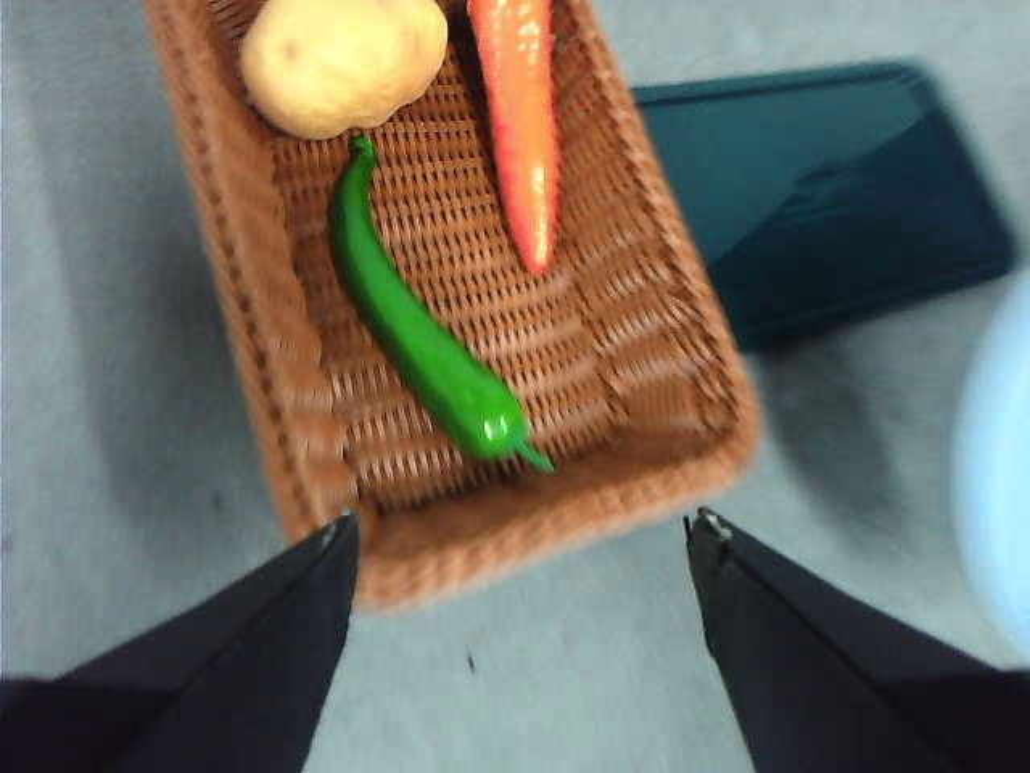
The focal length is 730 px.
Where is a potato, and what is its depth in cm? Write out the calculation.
Location: (343, 57)
Edges: (240, 70), (438, 70)
Size in pixels = 438 − 240 = 198 px
Actual size ≈ 8.5 cm
Distance = focal length × actual size / size in pixels = 730 × 8.5 / 198 = 31.3 cm
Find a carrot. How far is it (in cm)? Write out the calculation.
Location: (517, 111)
Edges: (491, 138), (559, 134)
Size in pixels = √((559 − 491)² + (138 − 134)²) = 68 px
Actual size ≈ 3.3 cm
Distance = focal length × actual size / size in pixels = 730 × 3.3 / 68 = 35.4 cm
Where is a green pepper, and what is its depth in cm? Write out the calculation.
Location: (409, 330)
Edges: (339, 182), (497, 461)
Size in pixels = √((497 − 339)² + (461 − 182)²) = 321 px
Actual size ≈ 14.3 cm
Distance = focal length × actual size / size in pixels = 730 × 14.3 / 321 = 32.5 cm
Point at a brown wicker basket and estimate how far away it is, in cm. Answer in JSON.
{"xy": [243, 243], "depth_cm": 26.6}
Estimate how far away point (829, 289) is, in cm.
42.1
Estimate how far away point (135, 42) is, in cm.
34.3
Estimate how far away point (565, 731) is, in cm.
31.0
